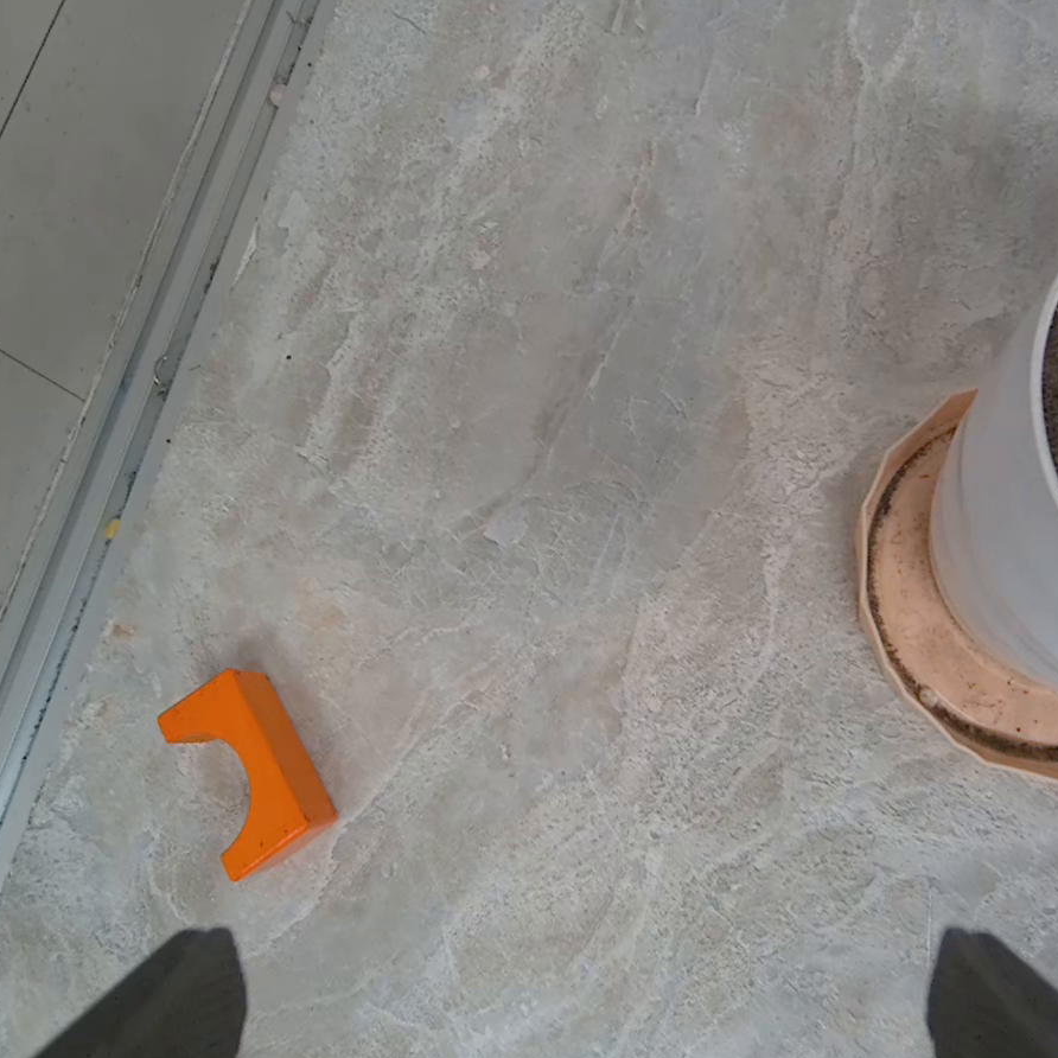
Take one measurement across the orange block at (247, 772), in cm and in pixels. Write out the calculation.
Real size ≈ 5.9 cm
Opposite edges: (205, 684), (286, 852)
Size in the image = sqrt((286 - 205)^2 + (852 - 684)^2) = 187 px
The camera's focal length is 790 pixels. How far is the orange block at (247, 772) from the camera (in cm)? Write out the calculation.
Distance from the camera = focal length * real size / size in the image = 790 * 5.9 / 187 = 24.9 cm
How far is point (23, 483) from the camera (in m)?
0.350
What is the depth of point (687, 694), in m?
0.293
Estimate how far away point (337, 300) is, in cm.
34.0
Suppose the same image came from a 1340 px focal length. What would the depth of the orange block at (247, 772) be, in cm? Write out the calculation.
Distance from the camera = focal length * real size / size in the image = 1340 * 5.9 / 187 = 42.3 cm
